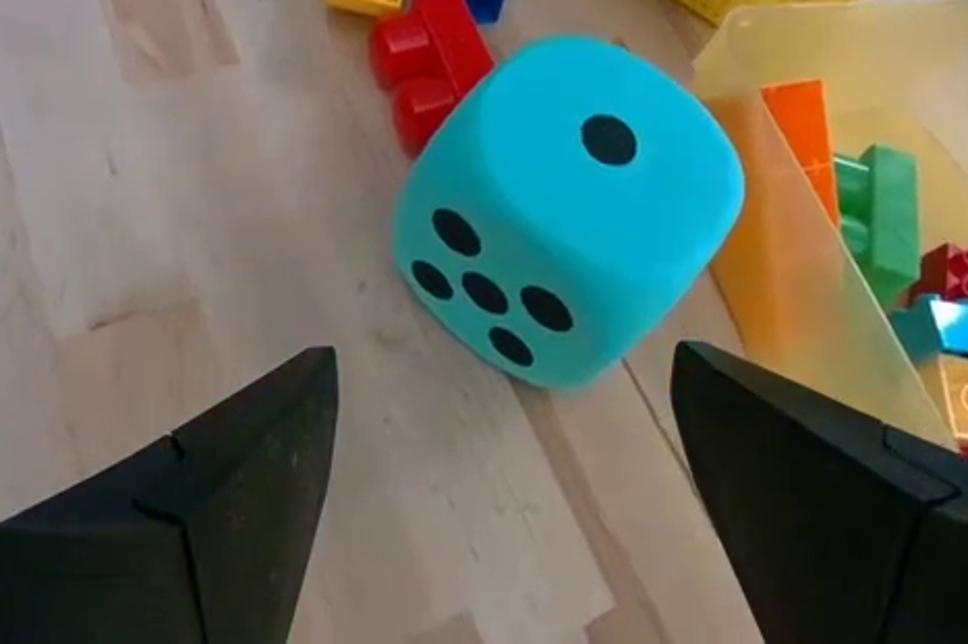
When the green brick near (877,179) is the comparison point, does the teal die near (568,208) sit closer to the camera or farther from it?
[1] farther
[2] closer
2
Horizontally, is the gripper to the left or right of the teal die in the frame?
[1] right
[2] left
2
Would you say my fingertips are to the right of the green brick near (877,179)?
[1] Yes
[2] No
2
